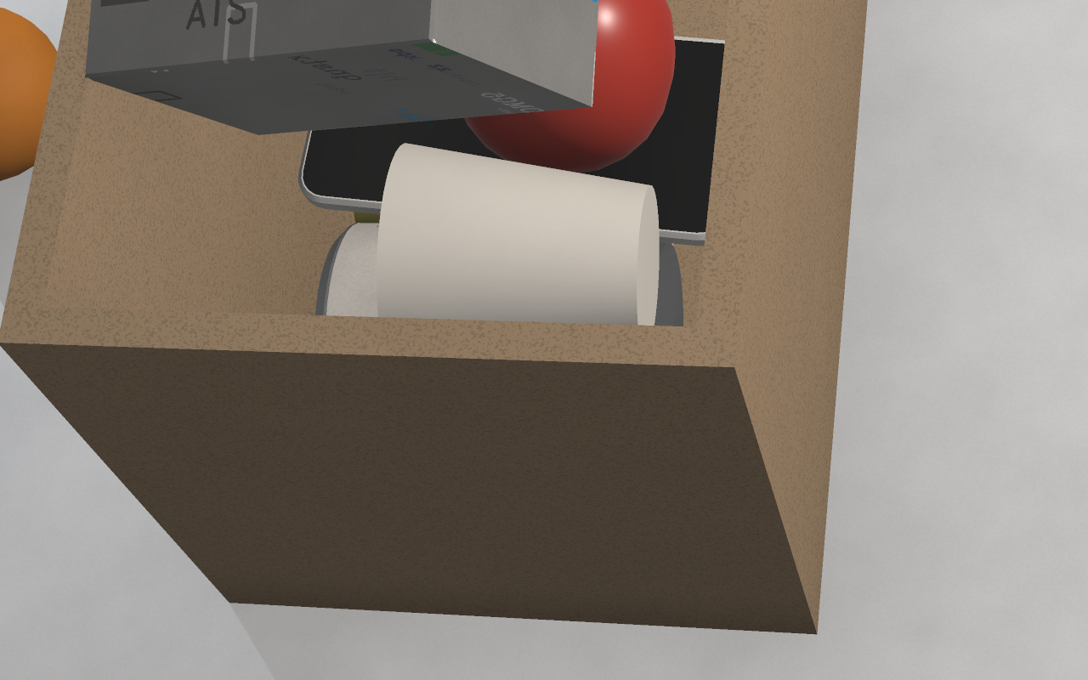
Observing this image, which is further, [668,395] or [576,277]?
[576,277]

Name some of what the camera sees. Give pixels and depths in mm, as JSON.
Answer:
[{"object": "cup", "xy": [513, 242], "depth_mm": 827}]

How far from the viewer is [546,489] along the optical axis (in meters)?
0.811

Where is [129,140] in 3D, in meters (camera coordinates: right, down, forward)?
(-0.121, -0.058, 0.816)

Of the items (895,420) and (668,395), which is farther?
(895,420)

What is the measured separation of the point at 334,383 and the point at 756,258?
0.118 meters

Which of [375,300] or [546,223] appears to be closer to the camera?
[546,223]

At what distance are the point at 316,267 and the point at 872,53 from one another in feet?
0.692

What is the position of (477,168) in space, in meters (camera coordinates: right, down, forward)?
(-0.020, -0.051, 0.843)

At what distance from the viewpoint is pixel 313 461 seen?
0.812 m

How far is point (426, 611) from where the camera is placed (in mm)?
935

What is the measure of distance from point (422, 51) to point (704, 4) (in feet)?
0.977

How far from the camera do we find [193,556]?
0.908 m

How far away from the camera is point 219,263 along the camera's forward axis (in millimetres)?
897

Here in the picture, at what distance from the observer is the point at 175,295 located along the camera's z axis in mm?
858

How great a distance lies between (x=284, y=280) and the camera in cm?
96.4

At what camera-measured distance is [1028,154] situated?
96.4 centimetres

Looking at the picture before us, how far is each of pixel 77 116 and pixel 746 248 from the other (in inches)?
7.61
